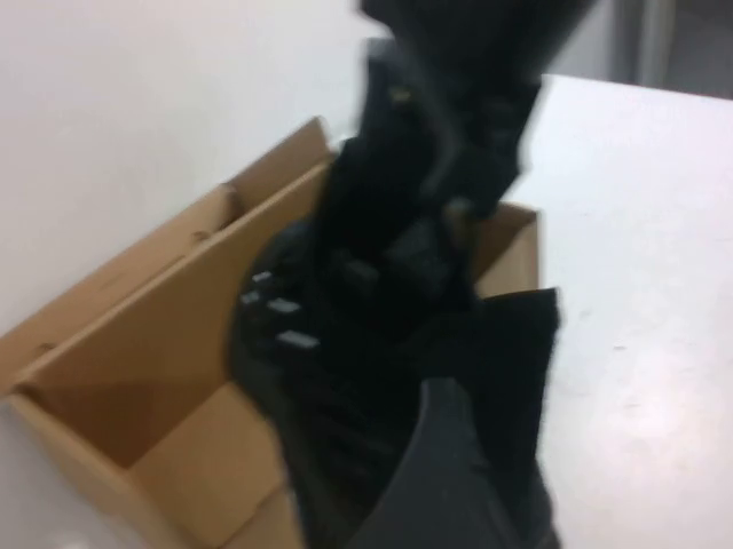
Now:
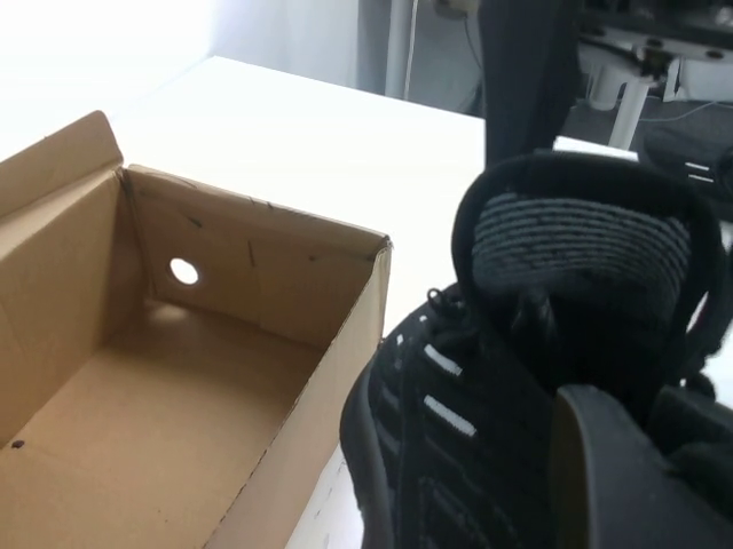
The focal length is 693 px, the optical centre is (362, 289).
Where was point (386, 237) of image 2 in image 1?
[538, 212]
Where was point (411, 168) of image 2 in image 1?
[614, 157]
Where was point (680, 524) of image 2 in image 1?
on the gripper
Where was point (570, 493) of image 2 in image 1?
on the gripper
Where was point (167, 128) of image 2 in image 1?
hidden
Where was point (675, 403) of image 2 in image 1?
on the gripper
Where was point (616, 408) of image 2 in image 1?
on the gripper
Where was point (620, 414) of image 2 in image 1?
on the gripper
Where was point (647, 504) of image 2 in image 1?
on the gripper
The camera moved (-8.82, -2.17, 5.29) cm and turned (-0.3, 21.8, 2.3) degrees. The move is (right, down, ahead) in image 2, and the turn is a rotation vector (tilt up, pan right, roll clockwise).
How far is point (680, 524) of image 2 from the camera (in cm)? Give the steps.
In image 1: it moves with the camera, so can't triangulate
Depth ≈ 6.9 cm
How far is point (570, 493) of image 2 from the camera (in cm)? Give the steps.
In image 1: it moves with the camera, so can't triangulate
Depth ≈ 9.8 cm
